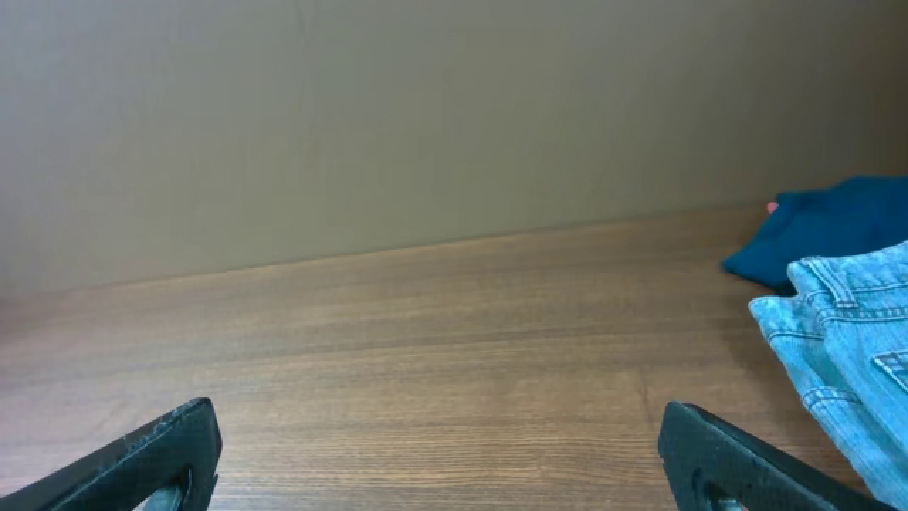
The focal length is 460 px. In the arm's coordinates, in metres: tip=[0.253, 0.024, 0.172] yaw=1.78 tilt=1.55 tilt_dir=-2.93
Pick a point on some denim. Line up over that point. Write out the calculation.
Denim: pixel (815, 318)
Going straight down, the gripper lands: below the picture
Gap right in the picture ≈ 0.225 m
Gap up in the picture ≈ 0.192 m
Picture right, in the arm's axes = (cos(yaw), sin(yaw)) = (cos(1.78), sin(1.78)) = (-0.208, 0.978)
Picture up, in the arm's axes = (-sin(yaw), cos(yaw)) = (-0.978, -0.208)
Move = gap right * picture right + gap up * picture up = 0.225 * (-0.208, 0.978) + 0.192 * (-0.978, -0.208) = (-0.235, 0.180) m
Target = tip + move = (0.253, 0.024) + (-0.235, 0.180) = (0.018, 0.204) m
Distance to move = sqrt((-0.235)^2 + 0.180^2) = 0.296 m
Already lined up (within 0.02 m)? 0.296 >= 0.02, so no
